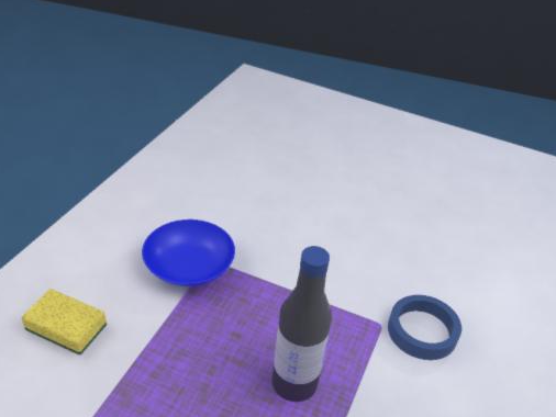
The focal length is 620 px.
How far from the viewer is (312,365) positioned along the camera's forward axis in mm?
725

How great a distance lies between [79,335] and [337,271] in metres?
0.394

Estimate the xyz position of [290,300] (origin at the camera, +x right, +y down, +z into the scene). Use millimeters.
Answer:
(14, 102, 683)

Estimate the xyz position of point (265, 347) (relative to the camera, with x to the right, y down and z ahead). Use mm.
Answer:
(-17, 190, 831)

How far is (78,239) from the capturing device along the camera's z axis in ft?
3.163

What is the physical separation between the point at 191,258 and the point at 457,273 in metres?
0.416

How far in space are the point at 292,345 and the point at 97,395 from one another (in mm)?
262

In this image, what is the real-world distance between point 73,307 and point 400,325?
44.9 centimetres

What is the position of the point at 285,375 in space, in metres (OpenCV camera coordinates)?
(0.009, 0.204, 0.742)

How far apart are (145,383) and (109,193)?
396 mm

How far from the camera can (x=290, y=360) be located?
718mm

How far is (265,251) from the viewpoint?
3.200 feet

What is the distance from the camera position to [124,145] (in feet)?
8.154

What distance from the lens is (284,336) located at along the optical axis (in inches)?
27.65

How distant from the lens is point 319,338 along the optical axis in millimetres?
693

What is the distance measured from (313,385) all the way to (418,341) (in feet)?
0.543

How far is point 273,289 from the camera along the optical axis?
35.97 inches

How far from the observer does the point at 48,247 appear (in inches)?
37.25
